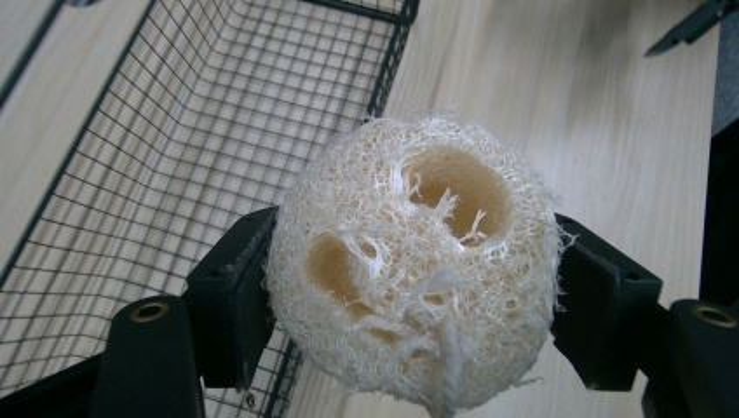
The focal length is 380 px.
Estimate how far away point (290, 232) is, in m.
0.076
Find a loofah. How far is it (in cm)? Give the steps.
Position in the image: (413, 251)
Opposite edges: (279, 212), (552, 303)
Size in pixels = sqrt((552 - 279)**2 + (303 - 212)**2) = 288 px
Real size ~ 5.7 cm
Distance = focal length * real size / size in pixels = 380 * 5.7 / 288 = 7.5 cm
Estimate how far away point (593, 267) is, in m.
0.074
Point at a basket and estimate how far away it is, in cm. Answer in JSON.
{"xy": [248, 77], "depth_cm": 29.4}
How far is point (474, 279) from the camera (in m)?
0.070
